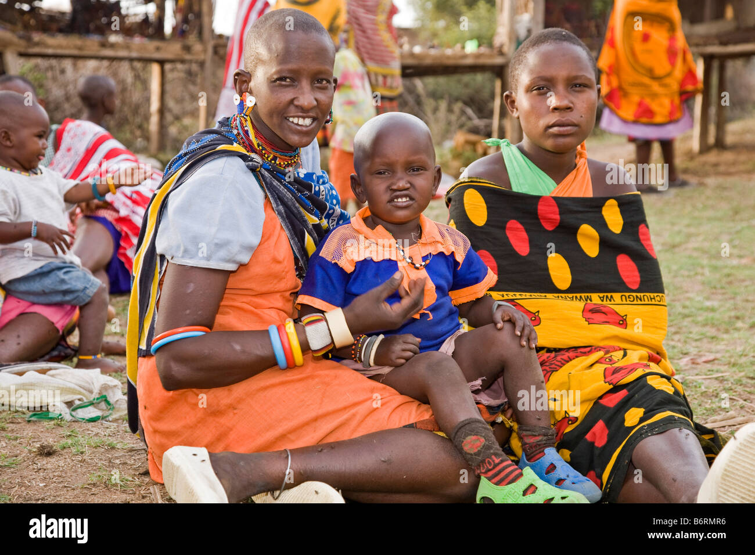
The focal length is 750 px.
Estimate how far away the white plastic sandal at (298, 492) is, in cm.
194.6
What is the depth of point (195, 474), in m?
1.895
